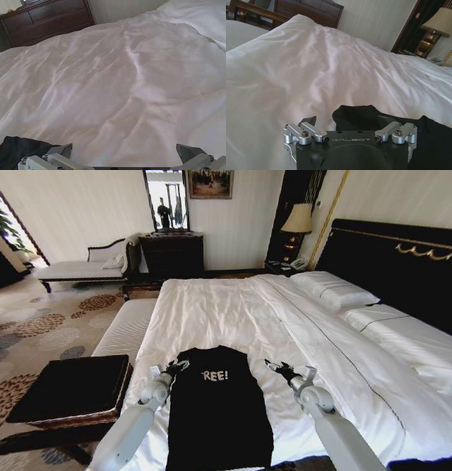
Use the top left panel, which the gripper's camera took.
How far does the surface at 127,40 lie from the point of view of this shot? A rough figure will do. Write numbers in words. Answer: Nine hundred fifty-one millimetres
If you measured from the camera, how much farther would the surface at 136,69 be than the surface at 40,129? A rough figure will do. Write numbers in words. Answer: One hundred thirty-six millimetres
Looking at this photo, what's the depth of the surface at 92,18? A rough figure will do. Write numbers in words. Answer: Two thousand nine hundred fourteen millimetres
In this image, which is closer: the surface at 190,137 or the surface at 70,51? Answer: The surface at 190,137
Find the real distance, not the image one, between the surface at 190,137 and the surface at 70,51. A rough figure will do. Write numbers in words. Answer: Eight hundred five millimetres
What's the length of the vector from the surface at 127,40 to the surface at 202,120? A rough figure will do. Write numbers in words. Answer: Six hundred sixty-one millimetres
